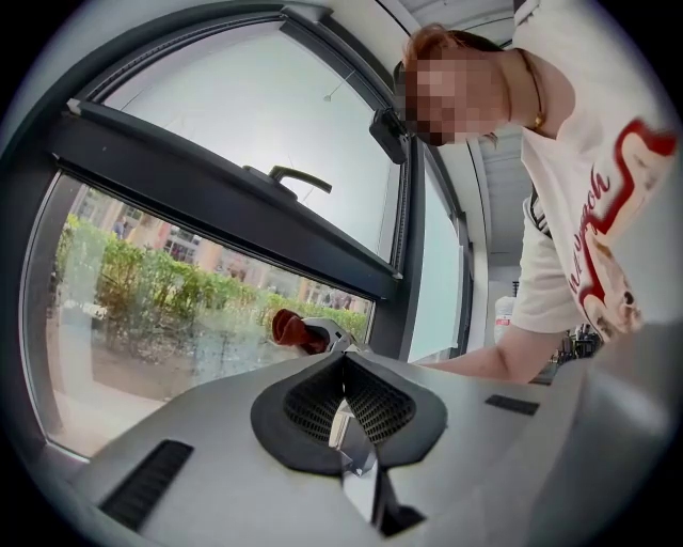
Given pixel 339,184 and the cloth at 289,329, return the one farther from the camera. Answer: My answer is pixel 339,184.
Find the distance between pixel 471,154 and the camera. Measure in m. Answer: Estimated at 1.251 m.
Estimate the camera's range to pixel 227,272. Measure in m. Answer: Roughly 0.272 m.
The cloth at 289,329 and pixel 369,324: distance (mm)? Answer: That's roughly 307 mm.
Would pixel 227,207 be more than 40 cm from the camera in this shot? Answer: No.
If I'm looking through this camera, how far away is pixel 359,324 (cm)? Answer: It's 50.2 cm away.
